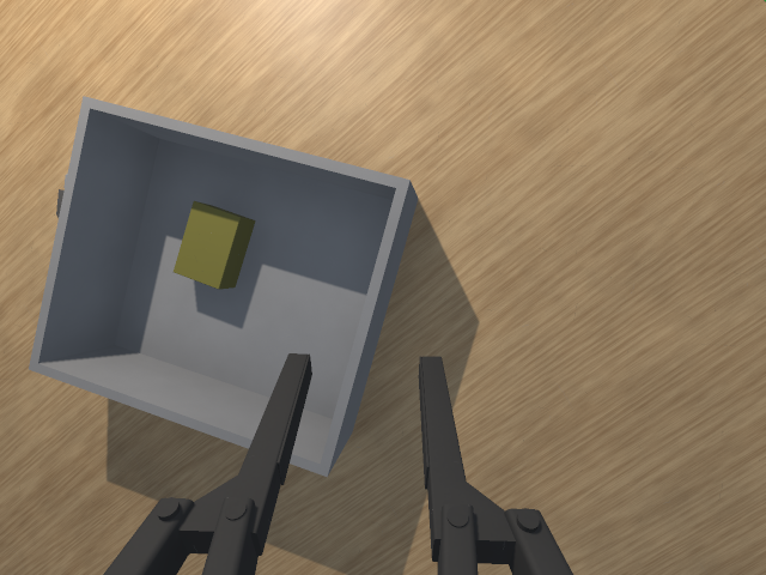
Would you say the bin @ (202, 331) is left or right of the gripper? Left
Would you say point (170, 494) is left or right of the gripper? Left
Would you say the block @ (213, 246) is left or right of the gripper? Left
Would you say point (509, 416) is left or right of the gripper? Right
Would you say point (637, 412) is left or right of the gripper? Right
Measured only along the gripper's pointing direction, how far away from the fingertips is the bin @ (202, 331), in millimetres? 157 mm
